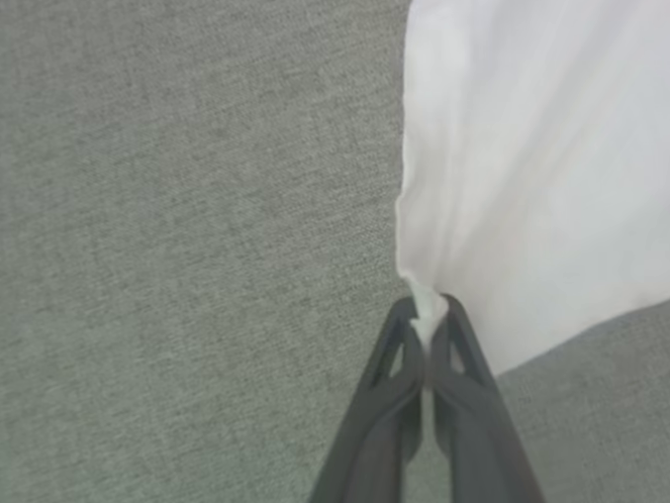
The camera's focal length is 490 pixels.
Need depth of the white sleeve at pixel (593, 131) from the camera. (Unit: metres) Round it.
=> 0.13 m
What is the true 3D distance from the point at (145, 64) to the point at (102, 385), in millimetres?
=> 101 mm
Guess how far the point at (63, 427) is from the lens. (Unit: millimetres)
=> 158 mm
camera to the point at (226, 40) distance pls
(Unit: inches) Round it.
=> 7 in
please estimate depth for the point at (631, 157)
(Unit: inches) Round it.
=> 5 in
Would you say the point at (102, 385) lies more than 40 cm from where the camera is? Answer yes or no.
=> no
